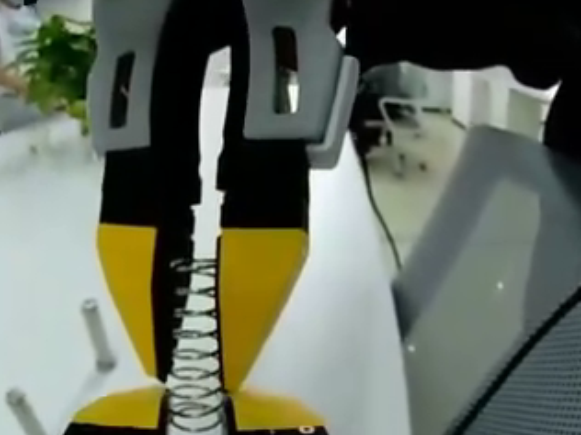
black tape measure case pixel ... not in the image
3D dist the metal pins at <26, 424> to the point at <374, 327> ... 260 millimetres
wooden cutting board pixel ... no wooden cutting board visible
